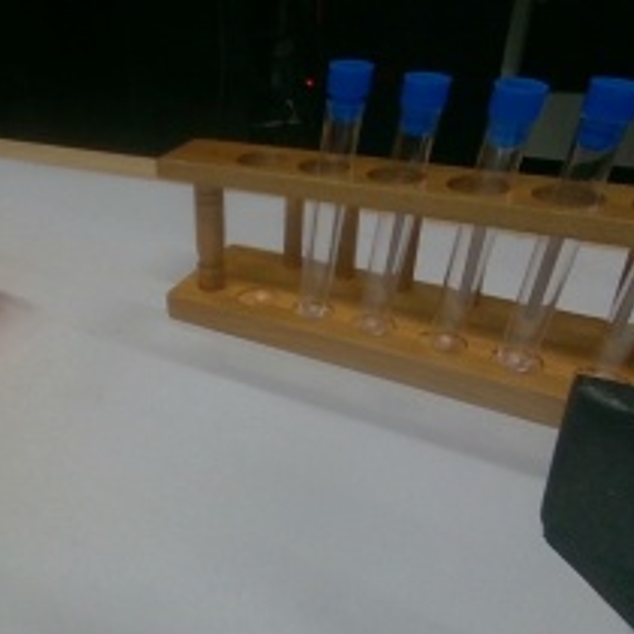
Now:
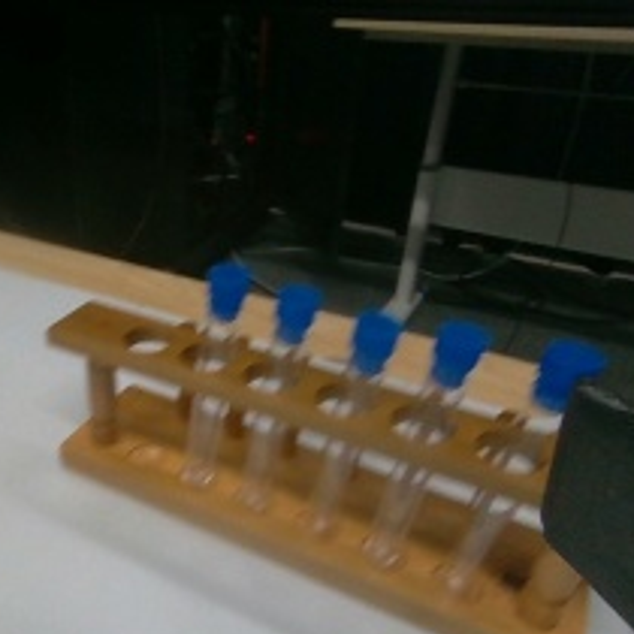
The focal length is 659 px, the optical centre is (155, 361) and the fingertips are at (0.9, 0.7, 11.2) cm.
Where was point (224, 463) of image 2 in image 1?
[339, 299]
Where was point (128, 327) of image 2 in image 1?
[239, 153]
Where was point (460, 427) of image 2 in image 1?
[611, 196]
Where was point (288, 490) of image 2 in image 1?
[409, 316]
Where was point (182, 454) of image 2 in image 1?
[294, 293]
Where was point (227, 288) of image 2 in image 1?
[350, 75]
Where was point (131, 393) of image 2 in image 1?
[234, 251]
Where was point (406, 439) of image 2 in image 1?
[549, 209]
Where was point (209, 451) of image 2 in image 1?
[323, 289]
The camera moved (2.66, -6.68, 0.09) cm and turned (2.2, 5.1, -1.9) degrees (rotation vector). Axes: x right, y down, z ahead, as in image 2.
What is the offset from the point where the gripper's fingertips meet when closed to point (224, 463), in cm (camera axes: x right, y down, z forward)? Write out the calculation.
In image 1: (339, 299)
Lens distortion: small
With the camera's turn undone = (339, 299) rotated by (-2.2, -5.1, 1.9) degrees = (278, 330)
Disparity in y = 330 - 463 = -133 px
Pixels from centre = 330 - 361 = -31 px
Depth = (focal length * move down - pixels from centre * move ahead) / disparity = (659 * (-6.68) - (-31) * 0.09) / (-133) = (-4402.12 - (-2.79)) / (-133) = -4399.33 / (-133) = 33.1 cm
Right of the camera = (x - centre x) * depth / focal length = (224 - 155) * 33.1 / 659 = 3.5 cm
Down from the camera = (y - centre y) * depth / focal length = (463 - 361) * 33.1 / 659 = 5.1 cm
From the fingertips = (right, down, depth) - fingertips = (3.5, 5.1, 33.1) - (0.9, 0.7, 11.2) = (2.6, 4.4, 21.9) cm
If I closed now, would that point be between the fingertips? no
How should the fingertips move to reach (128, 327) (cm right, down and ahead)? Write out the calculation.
In image 1: (239, 153)
Lens distortion: small
With the camera's turn undone = (239, 153) rotated by (-2.2, -5.1, 1.9) degrees = (186, 184)
Disparity in y = 184 - 327 = -143 px
Pixels from centre = 184 - 361 = -177 px
Depth = (focal length * move down - pixels from centre * move ahead) / disparity = (659 * (-6.68) - (-177) * 0.09) / (-143) = (-4402.12 - (-15.93)) / (-143) = -4386.19 / (-143) = 30.7 cm
Right of the camera = (x - centre x) * depth / focal length = (128 - 155) * 30.7 / 659 = -1.3 cm
Down from the camera = (y - centre y) * depth / focal length = (327 - 361) * 30.7 / 659 = -1.6 cm
From the fingertips = (right, down, depth) - fingertips = (-1.3, -1.6, 30.7) - (0.9, 0.7, 11.2) = (-2.2, -2.3, 19.5) cm
If I closed now, would that point be between the fingertips? no
